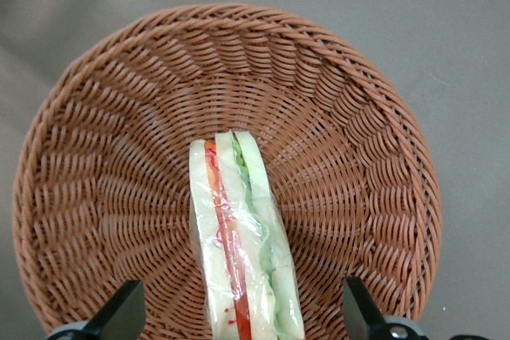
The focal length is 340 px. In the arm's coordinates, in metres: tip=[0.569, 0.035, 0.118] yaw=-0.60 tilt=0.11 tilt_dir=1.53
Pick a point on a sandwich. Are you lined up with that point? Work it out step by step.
Sandwich: at (243, 249)
Spot straight below the gripper: (245, 255)
Gap right in the picture ≈ -0.002 m
Gap up in the picture ≈ 0.002 m
Picture right, in the arm's axes = (cos(yaw), sin(yaw)) = (cos(-0.60), sin(-0.60)) = (0.825, -0.565)
Picture up, in the arm's axes = (-sin(yaw), cos(yaw)) = (0.565, 0.825)
Move = gap right * picture right + gap up * picture up = -0.002 * (0.825, -0.565) + 0.002 * (0.565, 0.825) = (-0.001, 0.003) m
Goal = tip + move = (0.569, 0.035) + (-0.001, 0.003) = (0.568, 0.038) m
Length of the move = sqrt((-0.001)^2 + 0.003^2) = 0.003 m
Lined up (within 0.02 m)? 0.003 < 0.02, so yes
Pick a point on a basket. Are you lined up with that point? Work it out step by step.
Basket: at (98, 164)
Spot straight below the gripper: (245, 255)
Gap right in the picture ≈ -0.126 m
Gap up in the picture ≈ 0.042 m
Picture right, in the arm's axes = (cos(yaw), sin(yaw)) = (cos(-0.60), sin(-0.60)) = (0.825, -0.565)
Picture up, in the arm's axes = (-sin(yaw), cos(yaw)) = (0.565, 0.825)
Move = gap right * picture right + gap up * picture up = -0.126 * (0.825, -0.565) + 0.042 * (0.565, 0.825) = (-0.080, 0.106) m
Goal = tip + move = (0.569, 0.035) + (-0.080, 0.106) = (0.489, 0.141) m
Length of the move = sqrt((-0.080)^2 + 0.106^2) = 0.133 m
Lined up (within 0.02 m)? 0.133 >= 0.02, so no
